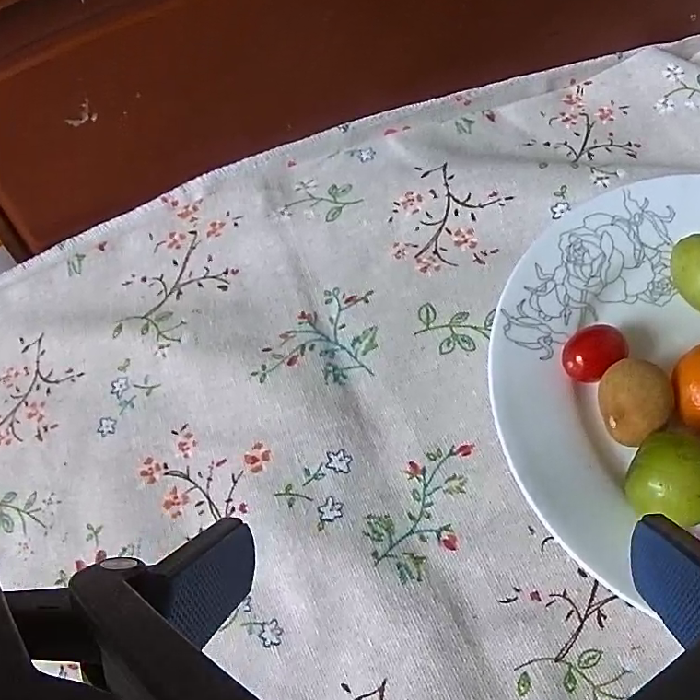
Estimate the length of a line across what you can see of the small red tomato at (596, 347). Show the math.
Actual size ~ 2.4 cm
Endpoints: (567, 373), (617, 330)
Size in pixels = sqrt((617 - 567)**2 + (373 - 330)**2) = 66 px
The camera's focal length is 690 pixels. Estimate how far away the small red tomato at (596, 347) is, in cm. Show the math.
Distance from the camera = focal length * actual size / size in pixels = 690 * 2.4 / 66 = 25.1 cm
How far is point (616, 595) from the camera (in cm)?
20.7
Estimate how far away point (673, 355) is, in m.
0.248
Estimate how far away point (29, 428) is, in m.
0.254
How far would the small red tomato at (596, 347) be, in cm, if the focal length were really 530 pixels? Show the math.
Distance from the camera = focal length * actual size / size in pixels = 530 * 2.4 / 66 = 19.3 cm
